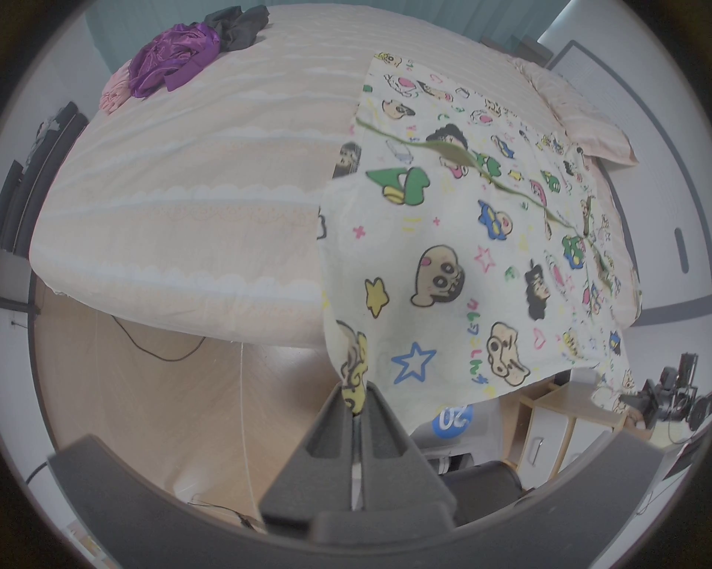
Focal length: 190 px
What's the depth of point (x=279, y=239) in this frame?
13.6 cm or so.
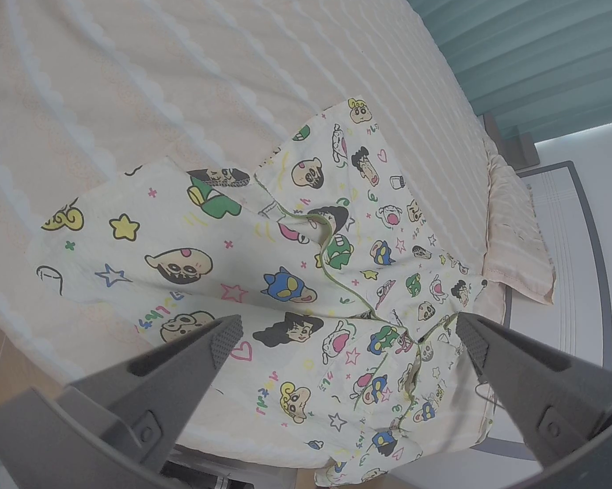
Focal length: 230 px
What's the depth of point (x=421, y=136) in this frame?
44.3 cm or so.
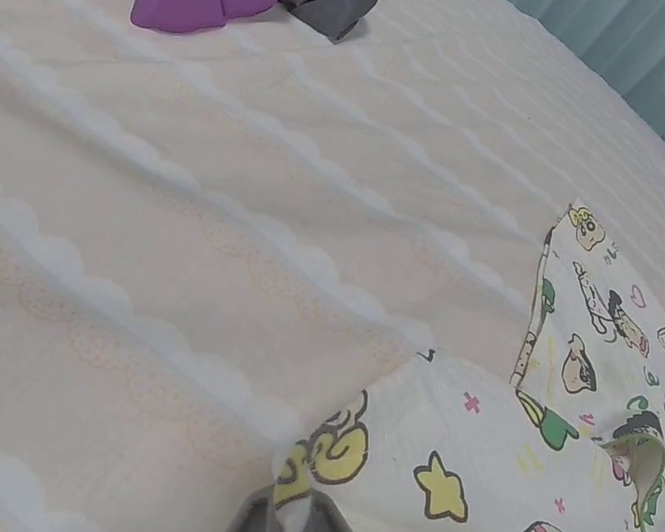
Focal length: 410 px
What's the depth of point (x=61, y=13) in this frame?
23.3 cm or so.
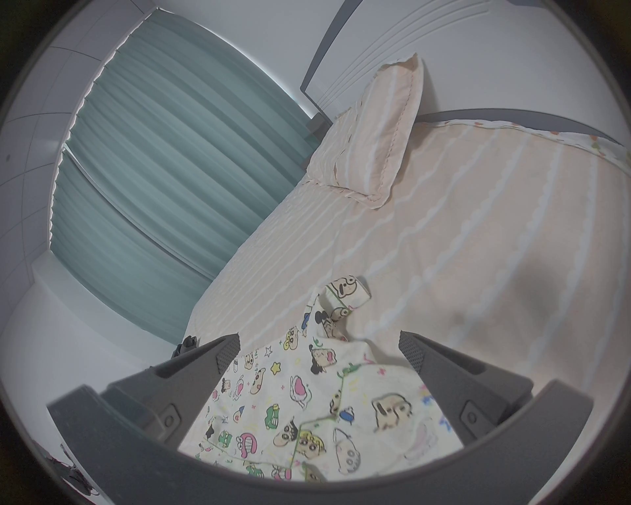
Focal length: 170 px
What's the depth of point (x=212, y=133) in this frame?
105.4 cm or so.
